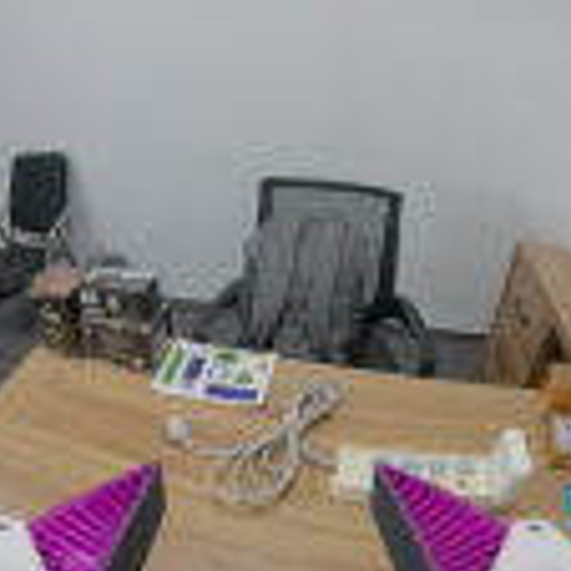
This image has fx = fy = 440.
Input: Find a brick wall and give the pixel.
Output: Not in view.
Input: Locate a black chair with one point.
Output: (37,209)
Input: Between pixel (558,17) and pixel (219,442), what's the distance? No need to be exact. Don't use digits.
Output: Seventy-one inches.
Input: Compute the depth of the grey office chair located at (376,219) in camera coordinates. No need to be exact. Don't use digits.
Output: Forty-eight inches.
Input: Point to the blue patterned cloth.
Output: Not in frame.
